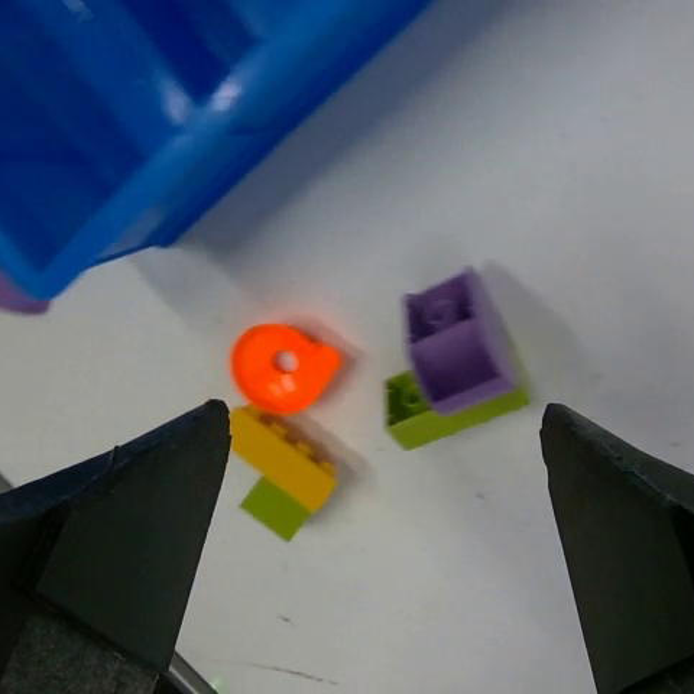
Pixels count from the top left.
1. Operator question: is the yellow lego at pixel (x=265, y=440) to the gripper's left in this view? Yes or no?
Yes
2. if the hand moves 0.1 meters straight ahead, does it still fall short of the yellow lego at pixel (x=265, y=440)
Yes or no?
No
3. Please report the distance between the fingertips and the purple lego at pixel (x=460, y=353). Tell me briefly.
Roughly 0.07 meters.
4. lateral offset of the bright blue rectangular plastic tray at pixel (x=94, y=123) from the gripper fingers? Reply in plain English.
For the bright blue rectangular plastic tray at pixel (x=94, y=123): 0.14 meters to the left.
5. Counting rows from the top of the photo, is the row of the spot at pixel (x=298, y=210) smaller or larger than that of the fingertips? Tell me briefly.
The row number is smaller for the spot at pixel (x=298, y=210).
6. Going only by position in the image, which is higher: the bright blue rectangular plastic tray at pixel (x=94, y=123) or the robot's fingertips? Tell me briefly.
The bright blue rectangular plastic tray at pixel (x=94, y=123) is higher in the image.
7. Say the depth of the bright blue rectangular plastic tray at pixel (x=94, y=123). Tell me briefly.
Somewhere near 0.26 meters.
